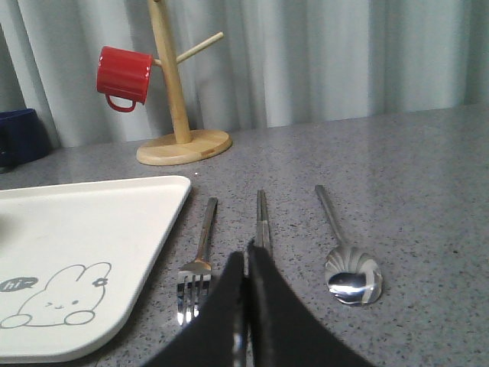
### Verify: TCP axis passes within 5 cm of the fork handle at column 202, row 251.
nope

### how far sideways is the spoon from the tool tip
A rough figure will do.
right by 7 cm

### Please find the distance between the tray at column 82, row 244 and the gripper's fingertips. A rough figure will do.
28 cm

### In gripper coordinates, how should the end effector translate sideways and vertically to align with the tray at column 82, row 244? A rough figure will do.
left by 15 cm / down by 11 cm

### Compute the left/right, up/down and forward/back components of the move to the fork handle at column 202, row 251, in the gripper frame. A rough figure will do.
left by 4 cm / down by 10 cm / forward by 17 cm

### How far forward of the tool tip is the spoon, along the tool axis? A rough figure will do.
12 cm

